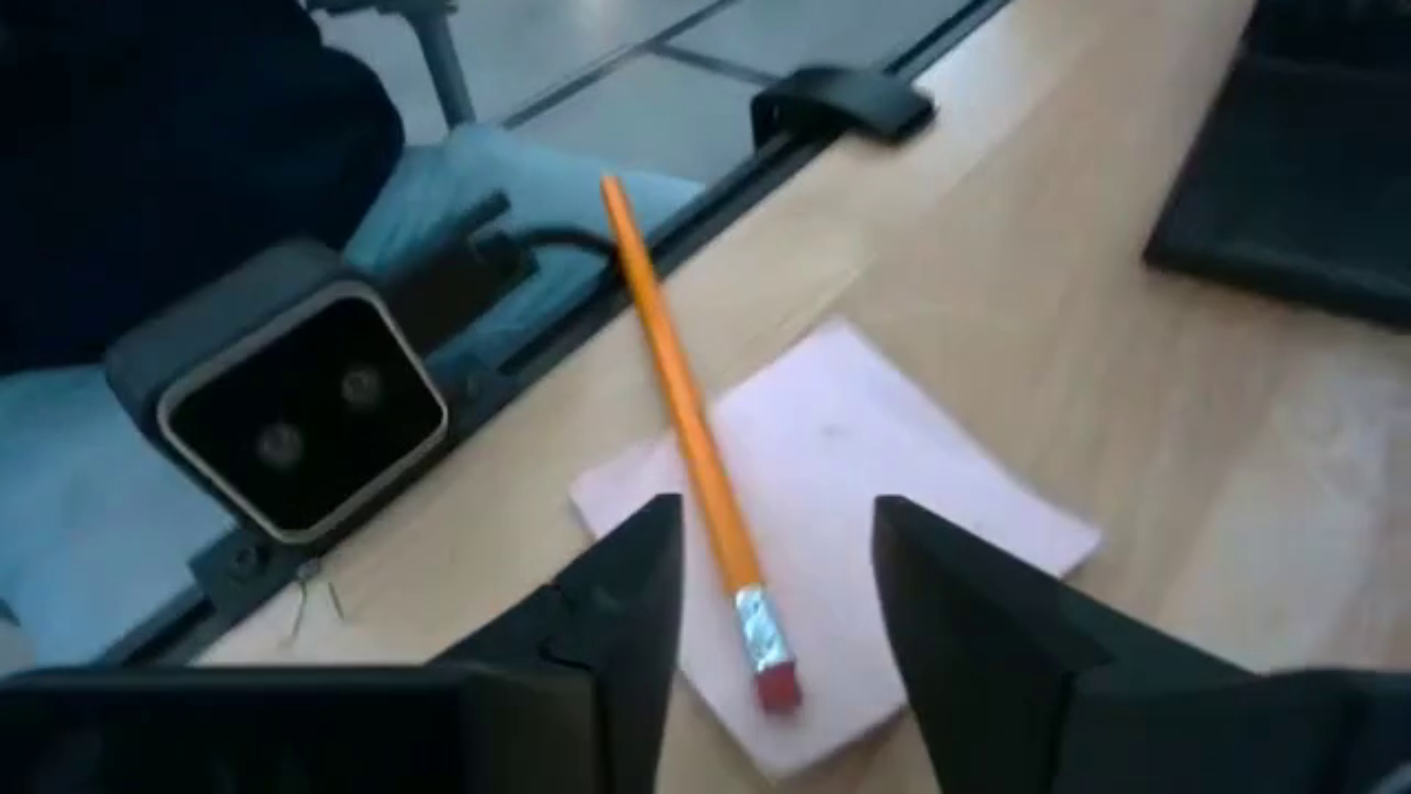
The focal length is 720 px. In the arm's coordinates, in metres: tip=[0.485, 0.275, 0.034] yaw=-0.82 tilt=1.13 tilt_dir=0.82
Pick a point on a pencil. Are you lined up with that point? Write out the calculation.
Pencil: at (688, 453)
Where the gripper would land if lowered straight down: (788, 613)
Offset right in the image ≈ -0.019 m
Offset up in the image ≈ 0.037 m
Image right, in the arm's axes = (cos(yaw), sin(yaw)) = (cos(-0.82), sin(-0.82)) = (0.682, -0.731)
Image up, in the arm's axes = (-sin(yaw), cos(yaw)) = (0.731, 0.682)
Move = offset right × image right + offset up × image up = -0.019 × (0.682, -0.731) + 0.037 × (0.731, 0.682) = (0.014, 0.039) m
Target = tip + move = (0.485, 0.275) + (0.014, 0.039) = (0.499, 0.314) m
Length of the move = √(0.014² + 0.039²) = 0.041 m
Lined up (within 0.02 m)? 0.041 ≥ 0.02, so no
